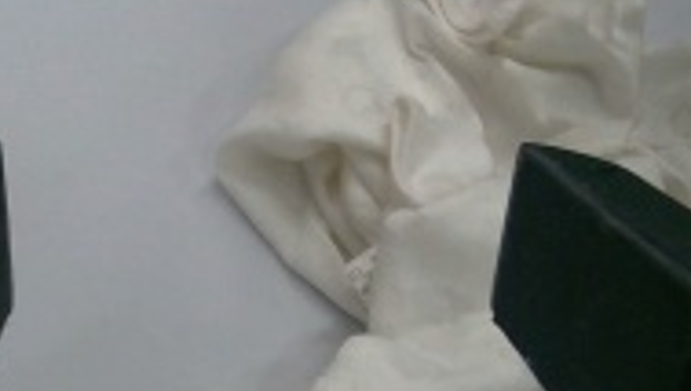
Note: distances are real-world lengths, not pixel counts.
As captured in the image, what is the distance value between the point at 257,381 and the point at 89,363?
2.02 inches

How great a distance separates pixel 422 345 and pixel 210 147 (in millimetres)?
109

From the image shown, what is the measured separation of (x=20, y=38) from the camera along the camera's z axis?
0.30 m

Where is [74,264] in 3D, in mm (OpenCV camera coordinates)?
(-86, 22, 241)

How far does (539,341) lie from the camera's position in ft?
0.35

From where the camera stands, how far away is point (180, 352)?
0.23 metres

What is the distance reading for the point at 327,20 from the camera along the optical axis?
1.039 ft

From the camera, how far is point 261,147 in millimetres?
285

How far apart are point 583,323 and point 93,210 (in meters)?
0.20

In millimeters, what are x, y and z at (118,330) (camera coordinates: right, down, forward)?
(-69, 41, 231)

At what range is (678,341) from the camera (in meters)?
0.08

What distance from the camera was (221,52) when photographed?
0.34m

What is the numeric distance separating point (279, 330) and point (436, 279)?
0.05 meters

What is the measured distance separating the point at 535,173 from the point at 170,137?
0.678 feet

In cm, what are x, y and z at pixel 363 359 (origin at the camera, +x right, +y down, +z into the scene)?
(0.5, 5.0, 24.0)

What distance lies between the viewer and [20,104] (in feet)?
0.92

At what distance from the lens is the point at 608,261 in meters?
0.09
